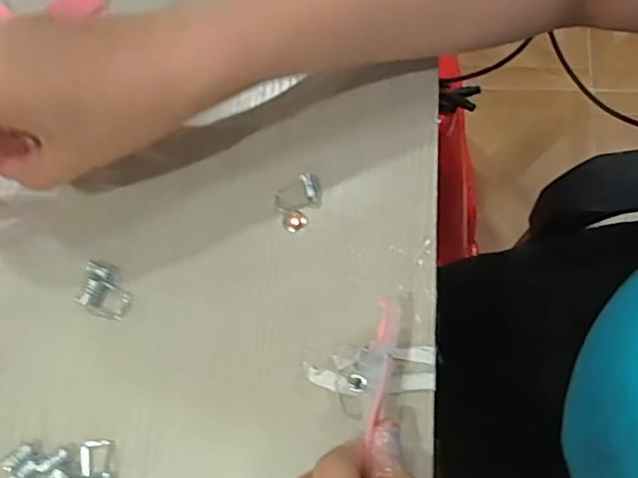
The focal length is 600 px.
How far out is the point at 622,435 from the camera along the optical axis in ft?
1.110

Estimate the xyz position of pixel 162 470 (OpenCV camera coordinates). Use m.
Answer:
(-0.073, 0.111, 0.297)

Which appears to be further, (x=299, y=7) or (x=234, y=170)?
(x=234, y=170)

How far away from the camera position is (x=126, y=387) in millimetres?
313

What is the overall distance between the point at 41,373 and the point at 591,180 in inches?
14.61

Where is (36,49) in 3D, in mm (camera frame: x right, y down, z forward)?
(-116, -78, 271)

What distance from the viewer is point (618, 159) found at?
1.385ft

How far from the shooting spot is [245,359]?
310 millimetres

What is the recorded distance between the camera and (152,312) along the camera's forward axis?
0.323 metres

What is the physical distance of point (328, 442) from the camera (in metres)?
0.289

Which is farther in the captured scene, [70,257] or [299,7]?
[70,257]

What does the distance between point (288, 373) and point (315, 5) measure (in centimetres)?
17.6

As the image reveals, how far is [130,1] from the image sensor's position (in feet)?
1.273

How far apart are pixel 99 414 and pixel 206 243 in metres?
0.098

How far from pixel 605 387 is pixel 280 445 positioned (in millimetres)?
218

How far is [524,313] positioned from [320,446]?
25.0cm

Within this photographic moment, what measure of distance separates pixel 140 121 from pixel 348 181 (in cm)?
10.6

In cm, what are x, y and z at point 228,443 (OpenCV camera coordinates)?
(-4.3, 10.0, 29.8)

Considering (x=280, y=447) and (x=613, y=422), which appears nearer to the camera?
(x=280, y=447)

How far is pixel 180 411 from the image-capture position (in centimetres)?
30.6

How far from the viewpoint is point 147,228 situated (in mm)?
336
